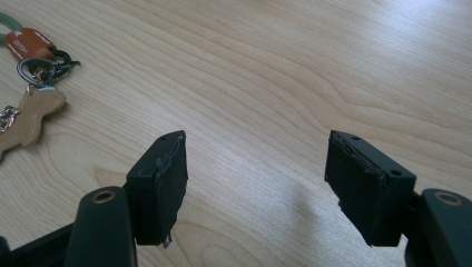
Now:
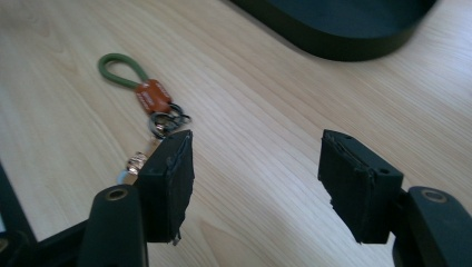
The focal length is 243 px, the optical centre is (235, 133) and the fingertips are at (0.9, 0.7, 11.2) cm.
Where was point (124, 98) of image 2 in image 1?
out of view
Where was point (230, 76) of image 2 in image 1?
[129, 17]
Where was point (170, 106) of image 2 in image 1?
[53, 53]
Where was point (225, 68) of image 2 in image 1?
[122, 11]
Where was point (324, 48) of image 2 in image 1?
out of view
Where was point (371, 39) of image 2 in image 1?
out of view
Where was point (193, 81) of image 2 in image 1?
[84, 28]
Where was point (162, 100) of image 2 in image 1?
[41, 47]
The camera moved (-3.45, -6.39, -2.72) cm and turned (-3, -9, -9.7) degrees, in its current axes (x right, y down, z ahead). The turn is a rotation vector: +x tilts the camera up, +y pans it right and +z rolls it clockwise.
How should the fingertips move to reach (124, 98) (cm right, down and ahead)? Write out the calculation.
Same point in image 1: out of view, so can't triangulate
Depth by eye ≈ 23.5 cm
Right of the camera ≈ -10.9 cm
Down from the camera ≈ -3.4 cm
From the fingertips = (right, down, depth) − fingertips = (-10.9, -3.4, 23.5) − (0.9, 0.7, 11.2) = (-11.8, -4.1, 12.3) cm
Between the fingers? no
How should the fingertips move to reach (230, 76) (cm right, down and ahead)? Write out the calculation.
Same point in image 1: (129, 17)
Lens distortion: small
Without the rotation = (129, 17) rotated by (3, 9, 9.7) degrees = (191, -6)
Parallax in y = -6 − 76 = -82 px
Pixels from centre = -6 − 133 = -139 px
Depth = (focal length × move down − pixels from centre × move ahead) ÷ parallax = (243 × (-6.39) − (-139) × (-2.72)) ÷ (-82) = (-1552.77 − 378.08) ÷ (-82) = -1930.85 ÷ (-82) = 23.5 cm
Right of the camera = (x − centre x) × depth ÷ focal length = (230 − 235) × 23.5 ÷ 243 = -0.5 cm
Down from the camera = (y − centre y) × depth ÷ focal length = (76 − 133) × 23.5 ÷ 243 = -5.5 cm
From the fingertips = (right, down, depth) − fingertips = (-0.5, -5.5, 23.5) − (0.9, 0.7, 11.2) = (-1.4, -6.2, 12.3) cm
Between the fingers? no
